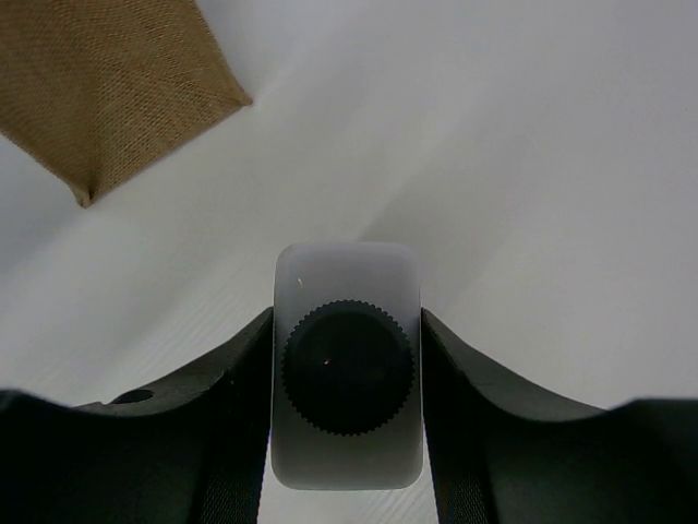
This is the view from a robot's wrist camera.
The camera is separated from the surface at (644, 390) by 295 mm.
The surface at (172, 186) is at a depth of 301 mm.
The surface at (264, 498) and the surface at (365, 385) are 206 mm apart.
